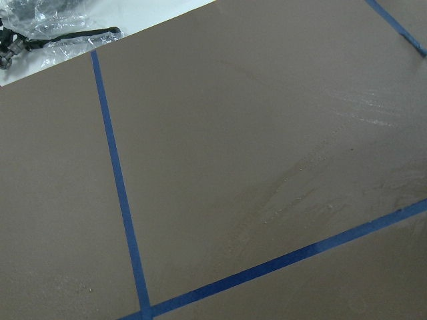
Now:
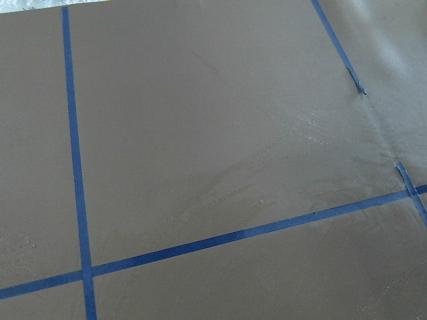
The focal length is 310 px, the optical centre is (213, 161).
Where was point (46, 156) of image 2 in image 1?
[93, 195]
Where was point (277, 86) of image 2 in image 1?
[322, 73]
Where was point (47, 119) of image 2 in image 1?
[90, 158]
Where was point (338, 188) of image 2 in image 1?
[425, 174]
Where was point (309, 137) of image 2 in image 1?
[374, 121]
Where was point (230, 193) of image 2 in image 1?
[290, 202]
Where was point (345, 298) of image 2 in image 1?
out of view
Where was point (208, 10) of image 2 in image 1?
[231, 15]
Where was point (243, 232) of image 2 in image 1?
[316, 245]
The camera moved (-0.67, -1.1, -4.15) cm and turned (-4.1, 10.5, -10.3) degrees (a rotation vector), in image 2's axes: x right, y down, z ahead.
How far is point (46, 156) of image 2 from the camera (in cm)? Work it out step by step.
In image 1: (93, 195)
Lens distortion: small
With the camera's turn undone = (93, 195) rotated by (4.1, -10.5, 10.3) degrees = (20, 146)
Shift in x = 20 - 46 = -26 px
Pixels from centre = 20 - 213 = -193 px
Depth = (focal length × move right - pixels from centre × move ahead) / shift = (310 × (-0.67) - (-193) × (-4.15)) / (-26) = (-207.7 - 800.95) / (-26) = -1008.65 / (-26) = 38.8 cm
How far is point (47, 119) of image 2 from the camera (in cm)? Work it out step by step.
In image 1: (90, 158)
Lens distortion: small
With the camera's turn undone = (90, 158) rotated by (4.1, -10.5, 10.3) degrees = (22, 105)
Shift in x = 22 - 47 = -25 px
Pixels from centre = 22 - 213 = -191 px
Depth = (focal length × move right - pixels from centre × move ahead) / shift = (310 × (-0.67) - (-191) × (-4.15)) / (-25) = (-207.7 - 792.65) / (-25) = -1000.35 / (-25) = 40.0 cm
